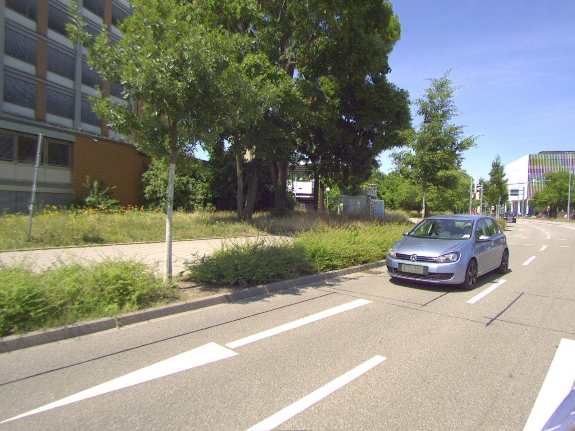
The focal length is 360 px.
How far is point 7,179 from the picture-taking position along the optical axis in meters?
17.9

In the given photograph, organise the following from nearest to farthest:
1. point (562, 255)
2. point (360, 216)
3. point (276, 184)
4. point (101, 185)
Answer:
point (562, 255)
point (101, 185)
point (276, 184)
point (360, 216)

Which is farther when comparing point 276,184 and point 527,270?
point 276,184

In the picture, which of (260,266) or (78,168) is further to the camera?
(78,168)

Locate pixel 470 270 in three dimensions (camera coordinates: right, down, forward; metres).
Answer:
(3.58, 1.04, 6.88)

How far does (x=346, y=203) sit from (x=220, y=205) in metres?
11.1

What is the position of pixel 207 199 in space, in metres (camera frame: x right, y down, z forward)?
(-6.37, -1.24, 28.82)

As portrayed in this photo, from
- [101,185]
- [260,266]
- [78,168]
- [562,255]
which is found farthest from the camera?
[101,185]

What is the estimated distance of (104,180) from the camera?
74.2 feet

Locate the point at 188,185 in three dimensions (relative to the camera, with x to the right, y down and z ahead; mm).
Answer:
(-7915, -2366, 29006)

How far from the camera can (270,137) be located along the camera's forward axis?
1534 centimetres

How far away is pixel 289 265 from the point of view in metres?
7.74

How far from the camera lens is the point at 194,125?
19.6 ft

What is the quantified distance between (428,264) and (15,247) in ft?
33.0

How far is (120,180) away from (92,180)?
2.00 m

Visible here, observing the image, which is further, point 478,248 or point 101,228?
point 101,228

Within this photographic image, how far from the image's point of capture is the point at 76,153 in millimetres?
20922

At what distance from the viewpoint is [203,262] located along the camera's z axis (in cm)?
683

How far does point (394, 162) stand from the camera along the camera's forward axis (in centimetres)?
1453

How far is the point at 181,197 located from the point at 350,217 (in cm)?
1220

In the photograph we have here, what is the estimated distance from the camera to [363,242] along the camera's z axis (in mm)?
10048

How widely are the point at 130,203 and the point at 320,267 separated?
19988 mm

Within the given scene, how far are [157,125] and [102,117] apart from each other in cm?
102
